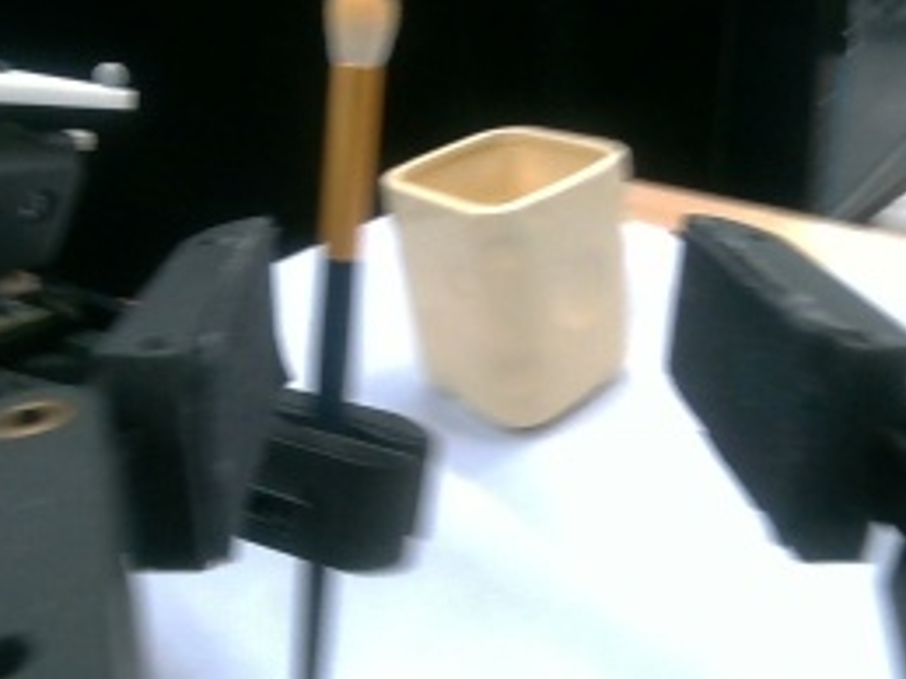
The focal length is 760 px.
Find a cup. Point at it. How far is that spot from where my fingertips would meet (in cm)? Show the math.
Where the fingertips would meet: at (482, 341), depth ≈ 11.2 cm
Cup: at (501, 236), depth ≈ 28.6 cm
Ahead = object depth - fingertip depth = 28.6 - 11.2 = 17.4 cm
Right of the fingertips ≈ 2.1 cm
Down from the fingertips ≈ -2.9 cm
Straight-line distance = √(ahead² + right² + down²) = √(17.4² + 2.1² + (-2.9)²) = 17.8 cm
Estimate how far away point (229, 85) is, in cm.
83.3
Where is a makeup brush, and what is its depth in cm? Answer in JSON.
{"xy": [355, 131], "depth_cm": 14.1}
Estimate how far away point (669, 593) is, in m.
0.256
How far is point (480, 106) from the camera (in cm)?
119.1
